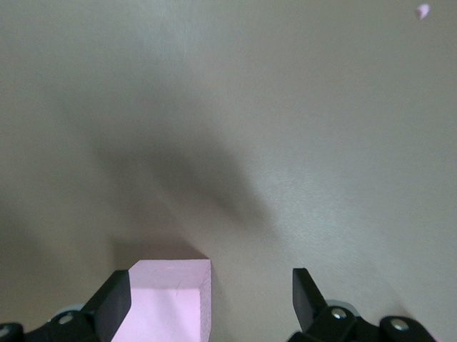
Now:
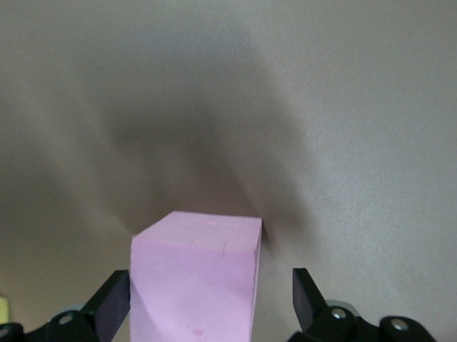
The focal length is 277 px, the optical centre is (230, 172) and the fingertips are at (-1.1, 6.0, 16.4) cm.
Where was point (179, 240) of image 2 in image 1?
[143, 286]
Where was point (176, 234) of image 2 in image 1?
[141, 281]
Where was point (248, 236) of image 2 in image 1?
[197, 276]
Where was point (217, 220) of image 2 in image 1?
[174, 265]
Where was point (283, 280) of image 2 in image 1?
[232, 307]
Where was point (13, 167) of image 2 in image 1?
out of view
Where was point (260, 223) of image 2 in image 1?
[209, 263]
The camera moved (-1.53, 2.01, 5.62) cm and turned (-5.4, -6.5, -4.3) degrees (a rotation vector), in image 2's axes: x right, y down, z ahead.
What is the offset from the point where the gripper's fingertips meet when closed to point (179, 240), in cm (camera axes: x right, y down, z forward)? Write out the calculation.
Match in image 1: (143, 286)
Lens distortion: small
With the camera's turn undone = (143, 286) rotated by (5.4, 6.5, 4.3) degrees = (172, 249)
Parallax in y = 249 - 240 = 9 px, too small to triangulate
Depth ≈ 13.4 cm
Right of the camera = (x - centre x) * depth / focal length = (179 - 230) * 13.4 / 277 = -2.5 cm
Down from the camera = (y - centre y) * depth / focal length = (240 - 172) * 13.4 / 277 = 3.3 cm
From the fingertips = (right, down, depth) - fingertips = (-2.5, 3.3, 13.4) - (-1.1, 6.0, 16.4) = (-1.4, -2.7, -3.0) cm
Is that point where the fingertips would close? no
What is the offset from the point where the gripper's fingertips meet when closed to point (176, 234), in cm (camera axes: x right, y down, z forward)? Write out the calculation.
Match in image 1: (141, 281)
Lens distortion: small
With the camera's turn undone = (141, 281) rotated by (5.4, 6.5, 4.3) degrees = (170, 244)
Parallax in y = 244 - 234 = 10 px
Pixels from centre = 244 - 172 = 72 px
Depth = (focal length * move down - pixels from centre * move ahead) / parallax = (277 * 2.01 - 72 * 5.62) / 10 = (556.77 - 404.64) / 10 = 152.13 / 10 = 15.2 cm
Right of the camera = (x - centre x) * depth / focal length = (176 - 230) * 15.2 / 277 = -3.0 cm
Down from the camera = (y - centre y) * depth / focal length = (234 - 172) * 15.2 / 277 = 3.4 cm
From the fingertips = (right, down, depth) - fingertips = (-3.0, 3.4, 15.2) - (-1.1, 6.0, 16.4) = (-1.9, -2.6, -1.2) cm
Is that point where the fingertips would close? no
